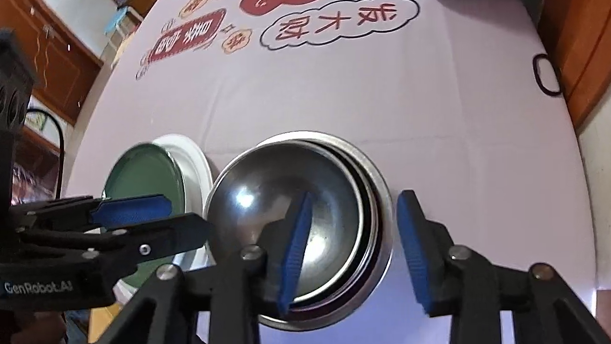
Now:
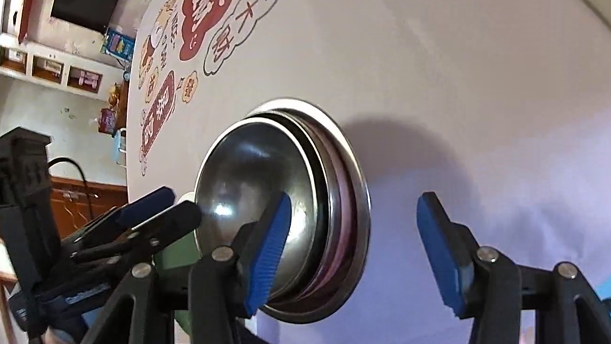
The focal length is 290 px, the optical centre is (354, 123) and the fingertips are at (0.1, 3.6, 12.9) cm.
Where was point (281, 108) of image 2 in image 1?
[345, 151]
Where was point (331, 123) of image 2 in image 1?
[384, 189]
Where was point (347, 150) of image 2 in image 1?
[390, 217]
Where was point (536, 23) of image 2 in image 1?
[552, 200]
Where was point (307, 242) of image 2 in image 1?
[332, 274]
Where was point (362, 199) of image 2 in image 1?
[385, 262]
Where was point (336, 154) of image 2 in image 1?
[378, 215]
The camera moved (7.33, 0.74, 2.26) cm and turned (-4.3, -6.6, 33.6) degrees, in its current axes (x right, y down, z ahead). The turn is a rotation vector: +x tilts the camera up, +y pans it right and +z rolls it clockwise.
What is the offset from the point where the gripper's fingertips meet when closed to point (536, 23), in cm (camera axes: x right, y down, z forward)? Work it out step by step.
In image 1: (552, 200)
Lens distortion: too large to triangulate
Estimated depth: about 14.8 cm
Right of the camera: about 11.4 cm
Down from the camera: about -6.3 cm
Offset = (right, down, depth) - fingertips = (11.4, -6.3, 14.8) - (0.1, 3.6, 12.9) = (11.3, -9.9, 1.9) cm
If I closed now, would that point be between the fingertips? no
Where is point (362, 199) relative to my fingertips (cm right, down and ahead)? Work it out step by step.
In image 1: (385, 262)
Lens distortion: too large to triangulate
Estimated depth: about 13.8 cm
Right of the camera = (x - centre x) * depth / focal length = (362 - 354) * 13.8 / 290 = 0.4 cm
Down from the camera = (y - centre y) * depth / focal length = (199 - 123) * 13.8 / 290 = 3.6 cm
Offset = (right, down, depth) - fingertips = (0.4, 3.6, 13.8) - (0.1, 3.6, 12.9) = (0.3, 0.0, 0.9) cm
If I closed now, would that point be between the fingertips? maybe
